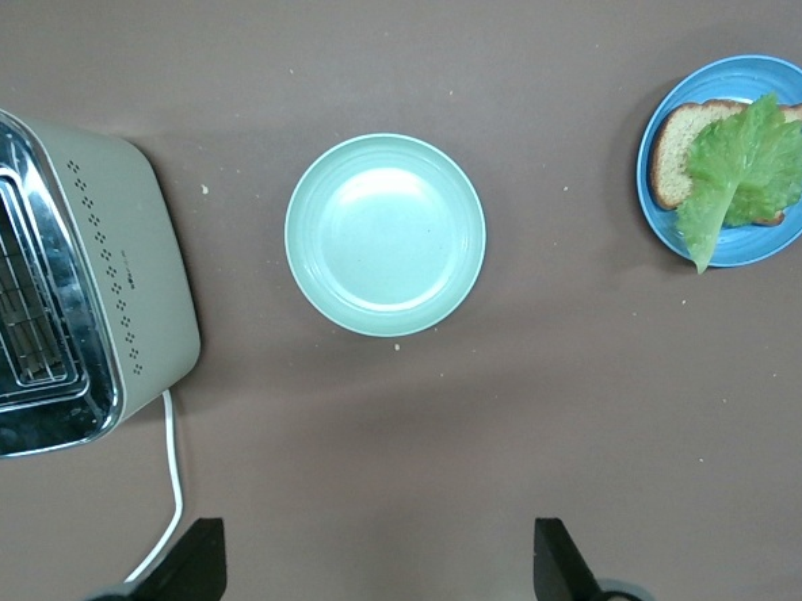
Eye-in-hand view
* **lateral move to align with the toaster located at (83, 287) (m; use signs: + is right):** -0.225
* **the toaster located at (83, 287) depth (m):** 0.369
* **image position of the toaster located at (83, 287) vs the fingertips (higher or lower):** higher
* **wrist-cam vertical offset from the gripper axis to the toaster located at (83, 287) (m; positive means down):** -0.074
